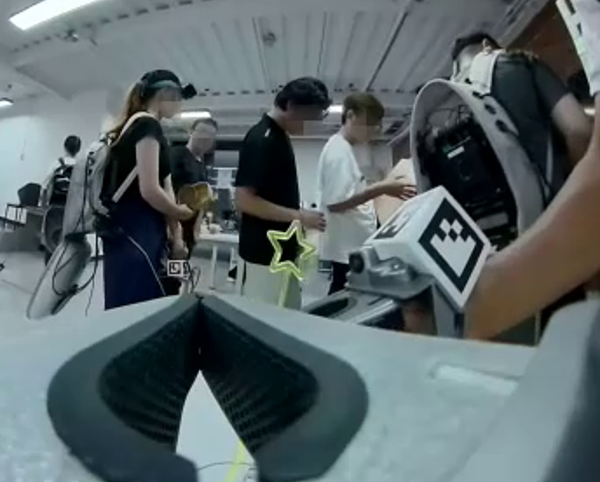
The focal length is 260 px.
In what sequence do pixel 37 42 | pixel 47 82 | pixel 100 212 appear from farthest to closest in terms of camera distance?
1. pixel 47 82
2. pixel 37 42
3. pixel 100 212

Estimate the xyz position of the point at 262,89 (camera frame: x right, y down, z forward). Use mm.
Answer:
(-477, -2414, 3818)

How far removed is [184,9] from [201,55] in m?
0.95

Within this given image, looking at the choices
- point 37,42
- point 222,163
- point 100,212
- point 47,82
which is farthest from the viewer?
point 222,163

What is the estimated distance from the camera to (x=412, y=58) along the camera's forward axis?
3154mm

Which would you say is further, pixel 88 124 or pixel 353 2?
pixel 88 124

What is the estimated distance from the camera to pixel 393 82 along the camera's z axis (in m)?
3.83

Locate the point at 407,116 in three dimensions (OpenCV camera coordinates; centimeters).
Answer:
(215.1, -218.9, 479.9)

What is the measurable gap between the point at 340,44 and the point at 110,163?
314.3 centimetres

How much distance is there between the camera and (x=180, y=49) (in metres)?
2.47

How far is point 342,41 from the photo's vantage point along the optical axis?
8.818ft

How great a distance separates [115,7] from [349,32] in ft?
8.63

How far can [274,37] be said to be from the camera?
8.213ft

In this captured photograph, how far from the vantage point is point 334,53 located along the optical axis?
294.6 centimetres

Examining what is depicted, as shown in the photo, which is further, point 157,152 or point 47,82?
point 47,82

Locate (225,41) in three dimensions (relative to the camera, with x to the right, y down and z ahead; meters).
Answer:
(-0.717, -2.332, 2.446)

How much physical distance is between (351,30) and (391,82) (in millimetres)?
1588

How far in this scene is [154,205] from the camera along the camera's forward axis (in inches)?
33.99

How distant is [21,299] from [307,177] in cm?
459.8

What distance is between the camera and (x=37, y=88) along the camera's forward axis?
2.43 metres

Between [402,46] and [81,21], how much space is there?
3923mm

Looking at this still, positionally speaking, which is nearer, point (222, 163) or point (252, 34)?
point (252, 34)

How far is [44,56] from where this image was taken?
1625 mm
